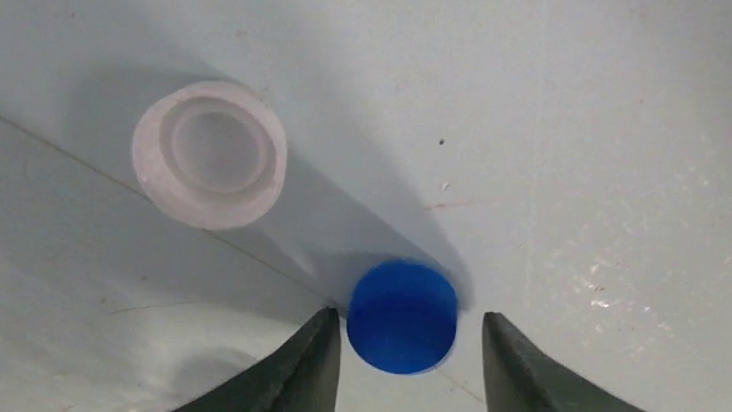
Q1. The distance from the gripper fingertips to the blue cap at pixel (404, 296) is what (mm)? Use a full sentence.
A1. From the fingertips, the distance to the blue cap at pixel (404, 296) comes to 15 millimeters.

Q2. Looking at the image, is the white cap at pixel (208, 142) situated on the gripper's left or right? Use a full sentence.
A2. Relative to the gripper, the white cap at pixel (208, 142) is on the left.

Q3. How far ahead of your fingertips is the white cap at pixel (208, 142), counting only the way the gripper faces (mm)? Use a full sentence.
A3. The remaining forward travel before the fingers are even with the white cap at pixel (208, 142) is 14 millimeters.

